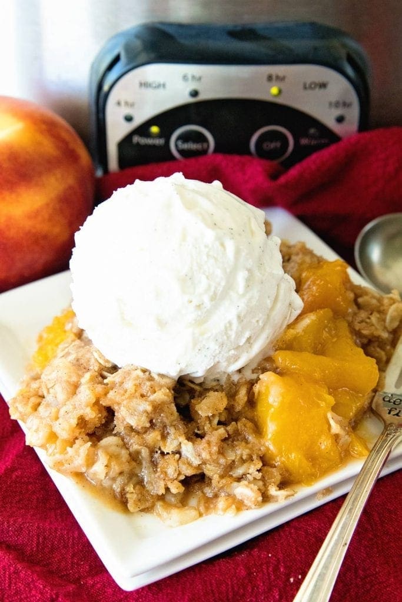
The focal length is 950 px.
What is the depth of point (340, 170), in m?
0.368
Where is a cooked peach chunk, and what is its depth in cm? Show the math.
Position in the image: (296, 426)
Edges: (272, 372), (316, 478)
Size in pixels = √((316 - 272)² + (478 - 372)²) = 115 px
Actual size ≈ 3.3 cm
Distance = focal length × actual size / size in pixels = 950 × 3.3 / 115 = 27.3 cm
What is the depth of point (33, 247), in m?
0.339
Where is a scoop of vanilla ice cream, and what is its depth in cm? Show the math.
Position in the image: (180, 280)
Edges: (75, 244), (294, 316)
Size in pixels = √((294 - 75)² + (316 - 244)²) = 231 px
Actual size ≈ 6.6 cm
Distance = focal length × actual size / size in pixels = 950 × 6.6 / 231 = 27.1 cm
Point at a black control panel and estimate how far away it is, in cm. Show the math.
Position in the image: (226, 93)
Edges: (93, 102), (366, 83)
Size in pixels = √((366 - 93)² + (102 - 83)²) = 274 px
Actual size ≈ 10.3 cm
Distance = focal length × actual size / size in pixels = 950 × 10.3 / 274 = 35.7 cm
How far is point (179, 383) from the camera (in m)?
0.286
